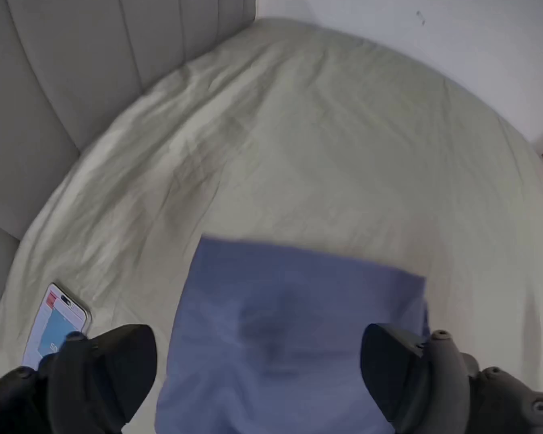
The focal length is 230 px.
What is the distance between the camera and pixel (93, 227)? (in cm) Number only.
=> 22.0
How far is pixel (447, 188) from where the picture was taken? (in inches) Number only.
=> 12.2
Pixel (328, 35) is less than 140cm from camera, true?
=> yes
